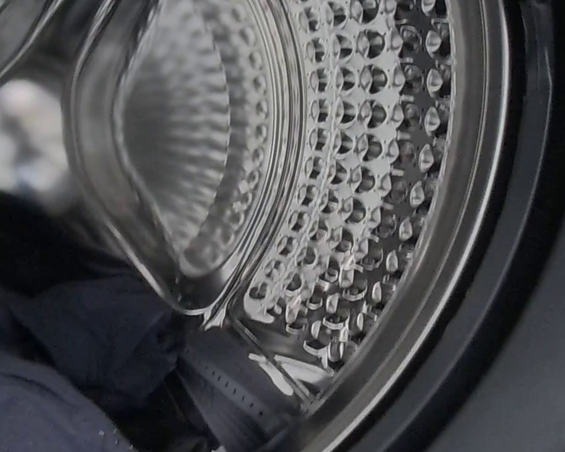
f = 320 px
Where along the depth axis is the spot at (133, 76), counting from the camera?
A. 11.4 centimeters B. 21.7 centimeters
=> B
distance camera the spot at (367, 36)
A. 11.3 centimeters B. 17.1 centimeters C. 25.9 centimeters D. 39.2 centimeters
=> C
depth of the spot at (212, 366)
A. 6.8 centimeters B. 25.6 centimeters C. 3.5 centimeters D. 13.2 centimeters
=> B
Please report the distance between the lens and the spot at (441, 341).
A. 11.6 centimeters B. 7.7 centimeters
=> A
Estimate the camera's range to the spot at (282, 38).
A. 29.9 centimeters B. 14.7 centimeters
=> A
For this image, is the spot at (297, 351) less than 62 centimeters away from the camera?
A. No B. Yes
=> B
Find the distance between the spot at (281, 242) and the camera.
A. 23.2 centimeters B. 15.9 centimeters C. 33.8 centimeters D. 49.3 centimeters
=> C
